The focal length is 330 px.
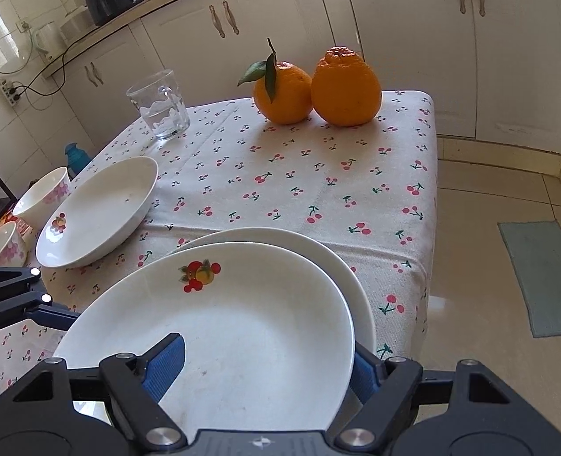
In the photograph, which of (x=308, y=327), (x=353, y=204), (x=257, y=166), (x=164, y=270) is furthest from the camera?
(x=257, y=166)

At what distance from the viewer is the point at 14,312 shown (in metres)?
0.163

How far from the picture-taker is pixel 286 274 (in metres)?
0.164

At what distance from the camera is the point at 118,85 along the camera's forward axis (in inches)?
55.19

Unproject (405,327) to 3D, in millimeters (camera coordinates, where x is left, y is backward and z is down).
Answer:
(-78, -185, 59)

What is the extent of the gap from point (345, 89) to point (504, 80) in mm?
870

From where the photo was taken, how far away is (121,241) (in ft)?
0.983

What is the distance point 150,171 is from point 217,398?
29.5 centimetres

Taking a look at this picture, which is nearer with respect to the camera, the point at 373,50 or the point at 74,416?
the point at 74,416

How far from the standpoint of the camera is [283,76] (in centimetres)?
35.5

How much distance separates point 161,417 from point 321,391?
0.075 meters

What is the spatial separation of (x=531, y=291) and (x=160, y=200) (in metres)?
0.880

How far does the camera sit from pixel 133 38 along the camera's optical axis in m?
1.169

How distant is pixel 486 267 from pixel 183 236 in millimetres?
808

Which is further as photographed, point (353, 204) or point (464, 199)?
point (464, 199)

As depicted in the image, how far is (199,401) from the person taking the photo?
135 millimetres

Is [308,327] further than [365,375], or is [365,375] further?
[308,327]

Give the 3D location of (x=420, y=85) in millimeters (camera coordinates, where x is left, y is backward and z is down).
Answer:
(-466, -957, -484)

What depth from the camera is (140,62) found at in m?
1.266

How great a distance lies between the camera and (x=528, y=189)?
900mm

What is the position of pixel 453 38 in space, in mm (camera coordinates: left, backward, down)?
(-532, -784, -594)

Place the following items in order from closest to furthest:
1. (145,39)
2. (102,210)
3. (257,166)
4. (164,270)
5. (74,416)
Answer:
(74,416)
(164,270)
(257,166)
(102,210)
(145,39)

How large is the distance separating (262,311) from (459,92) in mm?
1080
